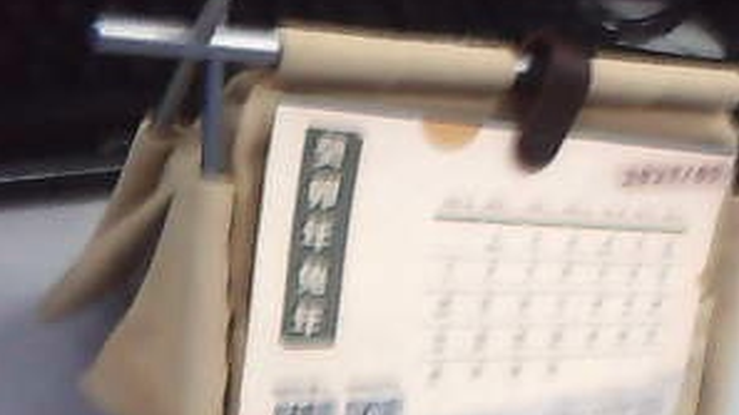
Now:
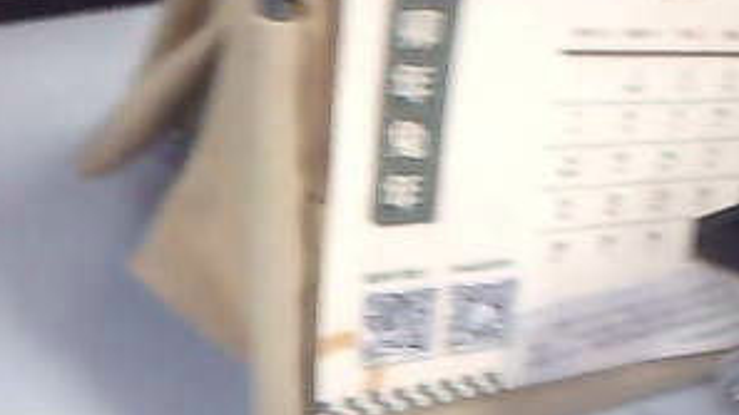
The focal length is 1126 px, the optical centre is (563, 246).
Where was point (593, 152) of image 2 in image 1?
[462, 298]
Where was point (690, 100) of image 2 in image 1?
[540, 260]
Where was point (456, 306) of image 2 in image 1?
out of view
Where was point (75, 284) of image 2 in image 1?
out of view
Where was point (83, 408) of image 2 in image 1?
out of view
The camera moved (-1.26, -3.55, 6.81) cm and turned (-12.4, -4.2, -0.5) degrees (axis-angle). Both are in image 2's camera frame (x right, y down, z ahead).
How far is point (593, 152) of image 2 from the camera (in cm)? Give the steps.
In image 1: (462, 298)
Lens distortion: small
Without the rotation = (462, 298) rotated by (12.4, 4.2, 0.5) degrees = (545, 52)
Disparity in y = 52 - 152 = -100 px
Pixels from centre = 52 - 246 = -194 px
Depth = (focal length * move down - pixels from centre * move ahead) / disparity = (1126 * (-3.55) - (-194) * 6.81) / (-100) = (-3997.3 - (-1321.14)) / (-100) = -2676.16 / (-100) = 26.8 cm
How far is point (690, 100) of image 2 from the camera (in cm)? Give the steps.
In image 1: (540, 260)
Lens distortion: small
Without the rotation = (540, 260) rotated by (12.4, 4.2, 0.5) degrees = (624, 13)
Disparity in y = 13 - 100 = -87 px
Pixels from centre = 13 - 246 = -233 px
Depth = (focal length * move down - pixels from centre * move ahead) / disparity = (1126 * (-3.55) - (-233) * 6.81) / (-87) = (-3997.3 - (-1586.73)) / (-87) = -2410.57 / (-87) = 27.7 cm
